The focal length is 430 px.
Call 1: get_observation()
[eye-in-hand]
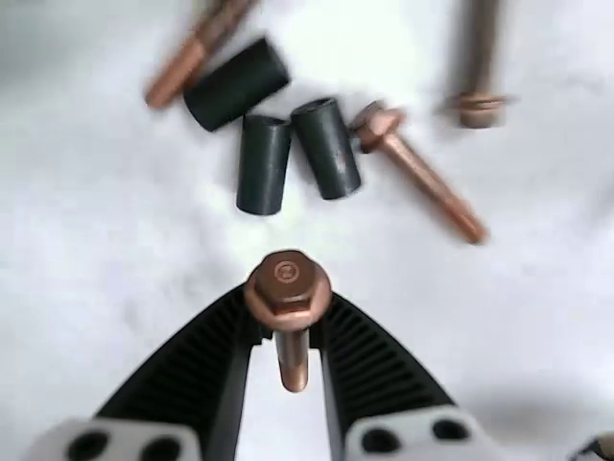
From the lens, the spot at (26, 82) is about 17.0 centimeters away.
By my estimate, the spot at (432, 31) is 16.1 centimeters from the camera.
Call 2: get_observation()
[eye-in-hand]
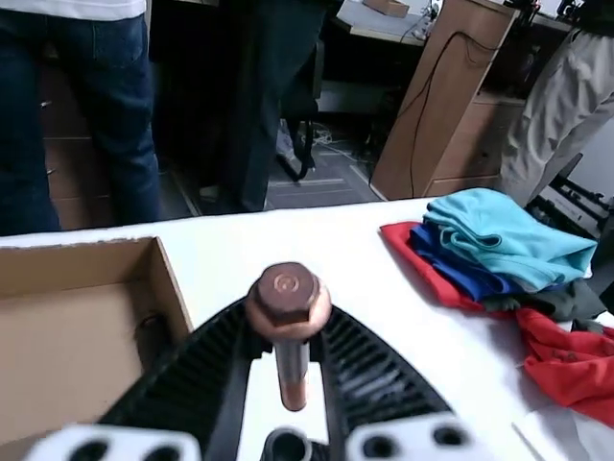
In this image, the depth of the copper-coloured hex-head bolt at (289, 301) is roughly 11.0 centimeters.
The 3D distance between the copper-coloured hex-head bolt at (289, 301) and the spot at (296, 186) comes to 192.6 centimeters.
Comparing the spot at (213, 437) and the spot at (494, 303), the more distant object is the spot at (494, 303).
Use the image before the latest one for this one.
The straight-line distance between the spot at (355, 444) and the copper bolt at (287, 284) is 4.6 centimeters.
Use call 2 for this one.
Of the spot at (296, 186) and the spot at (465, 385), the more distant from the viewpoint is the spot at (296, 186).
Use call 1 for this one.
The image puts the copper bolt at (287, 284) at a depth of 11.2 centimeters.
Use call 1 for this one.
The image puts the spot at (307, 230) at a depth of 19.6 centimeters.
